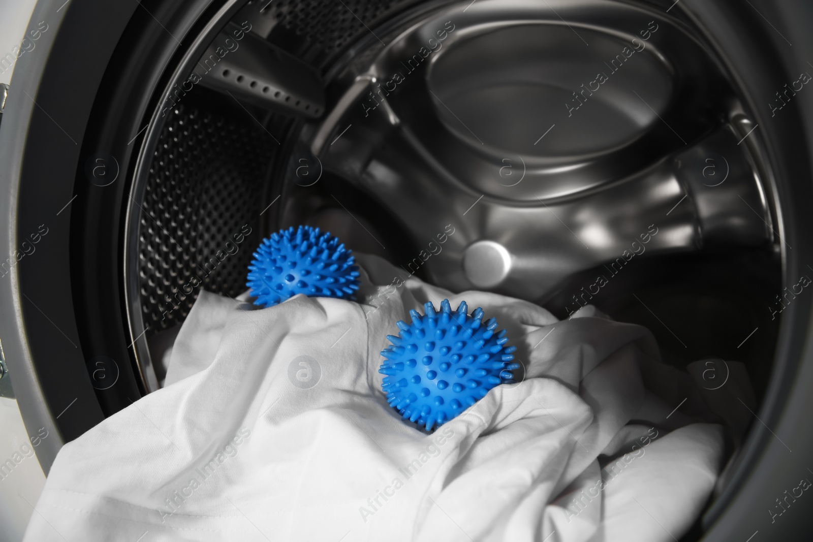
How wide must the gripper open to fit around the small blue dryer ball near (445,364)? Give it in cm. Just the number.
7
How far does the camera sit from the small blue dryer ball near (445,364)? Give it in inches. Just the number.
12
